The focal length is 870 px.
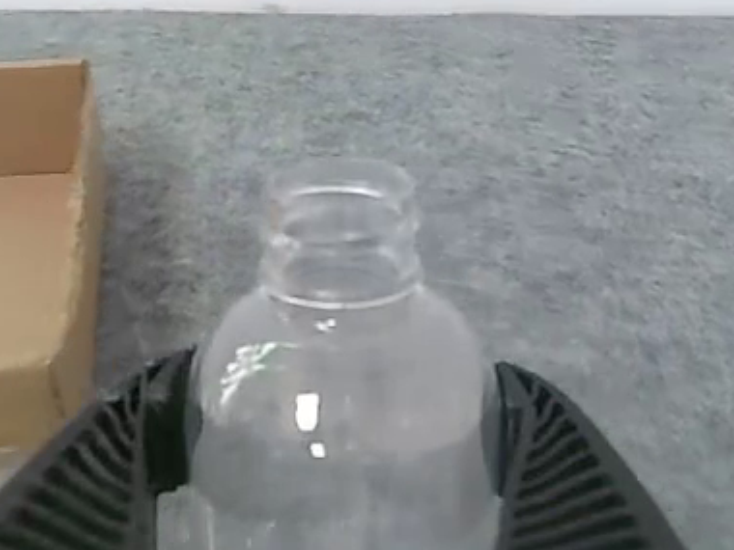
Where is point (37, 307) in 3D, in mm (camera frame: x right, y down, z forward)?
(-115, 11, 305)

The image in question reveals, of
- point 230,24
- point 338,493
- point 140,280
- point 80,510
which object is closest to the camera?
point 80,510

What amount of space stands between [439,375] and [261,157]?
0.894 ft

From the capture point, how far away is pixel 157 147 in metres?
0.378

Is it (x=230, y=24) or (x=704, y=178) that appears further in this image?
(x=230, y=24)

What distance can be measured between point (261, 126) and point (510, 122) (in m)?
0.115

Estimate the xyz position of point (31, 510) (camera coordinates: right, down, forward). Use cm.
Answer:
(-3.5, 2.4, 9.2)

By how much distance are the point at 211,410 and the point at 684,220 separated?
0.282m

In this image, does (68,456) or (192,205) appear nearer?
(68,456)

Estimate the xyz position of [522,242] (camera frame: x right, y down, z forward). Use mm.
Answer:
(61, -13, 341)

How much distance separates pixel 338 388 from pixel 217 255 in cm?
22.6

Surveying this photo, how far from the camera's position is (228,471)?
117 millimetres

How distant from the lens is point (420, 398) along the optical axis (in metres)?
0.114

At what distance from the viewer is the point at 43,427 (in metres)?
0.233

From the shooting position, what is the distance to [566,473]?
10.4cm

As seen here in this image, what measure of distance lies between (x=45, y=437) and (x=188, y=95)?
0.216 m

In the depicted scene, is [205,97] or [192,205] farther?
[205,97]

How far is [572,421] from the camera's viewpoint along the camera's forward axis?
11.2cm

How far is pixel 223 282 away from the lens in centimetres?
32.0

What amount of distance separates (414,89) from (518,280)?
0.443ft

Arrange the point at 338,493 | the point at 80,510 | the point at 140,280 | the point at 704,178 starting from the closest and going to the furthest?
the point at 80,510, the point at 338,493, the point at 140,280, the point at 704,178

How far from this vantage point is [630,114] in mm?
407

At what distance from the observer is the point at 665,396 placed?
28.9 centimetres
